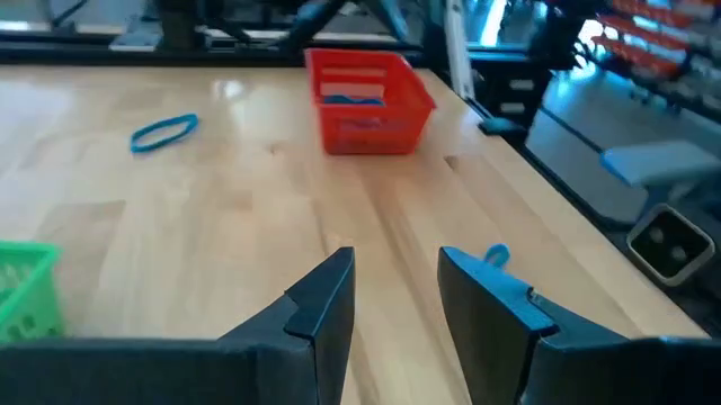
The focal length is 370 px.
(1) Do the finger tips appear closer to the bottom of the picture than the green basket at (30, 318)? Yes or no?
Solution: No.
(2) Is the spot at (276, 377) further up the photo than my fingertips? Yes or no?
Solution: No.
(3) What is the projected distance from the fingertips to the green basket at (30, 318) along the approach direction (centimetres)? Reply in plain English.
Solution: Ignoring sideways offset, the green basket at (30, 318) is ahead of the fingertips along the approach axis by 3.3 centimetres.
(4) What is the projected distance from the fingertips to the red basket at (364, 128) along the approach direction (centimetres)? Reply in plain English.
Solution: Ignoring sideways offset, the red basket at (364, 128) is ahead of the fingertips along the approach axis by 24.0 centimetres.
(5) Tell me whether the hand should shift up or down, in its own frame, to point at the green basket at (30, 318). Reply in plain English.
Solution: In the tool frame, the vertical direction toward the green basket at (30, 318) is down.
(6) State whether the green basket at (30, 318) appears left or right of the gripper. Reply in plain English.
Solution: To line up with the green basket at (30, 318), the gripper must shift left.
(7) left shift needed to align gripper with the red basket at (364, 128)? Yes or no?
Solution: Yes
